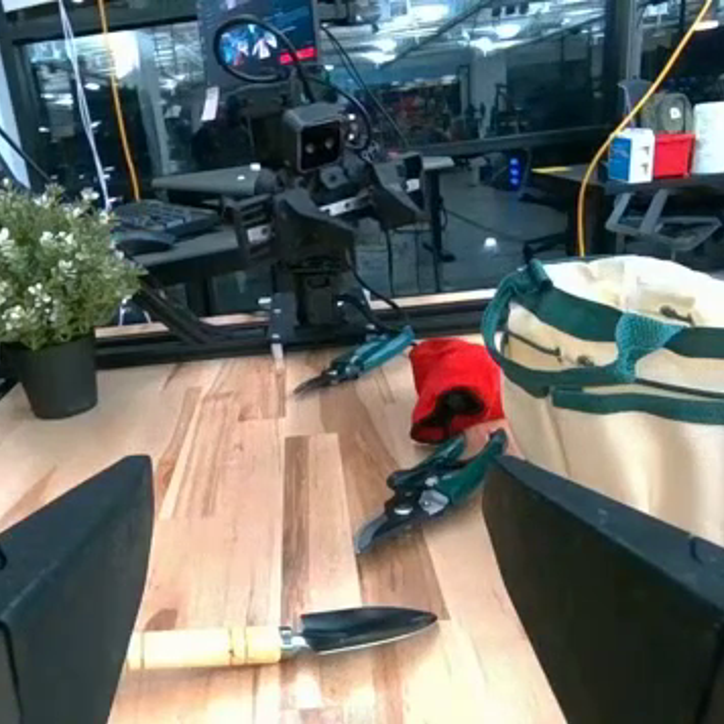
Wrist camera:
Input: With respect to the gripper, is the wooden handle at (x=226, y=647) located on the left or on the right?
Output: The wooden handle at (x=226, y=647)? left.
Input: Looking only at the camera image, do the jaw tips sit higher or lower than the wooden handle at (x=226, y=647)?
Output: The jaw tips are higher in the camera image.
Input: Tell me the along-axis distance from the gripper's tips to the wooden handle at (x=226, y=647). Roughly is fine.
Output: Around 16 centimeters forward.
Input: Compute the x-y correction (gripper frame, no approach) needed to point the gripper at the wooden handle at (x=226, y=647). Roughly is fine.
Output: Move 3 centimeters left and 19 centimeters down.
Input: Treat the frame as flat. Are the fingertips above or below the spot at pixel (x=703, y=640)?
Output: In the frame, the fingertips are above the spot at pixel (x=703, y=640).
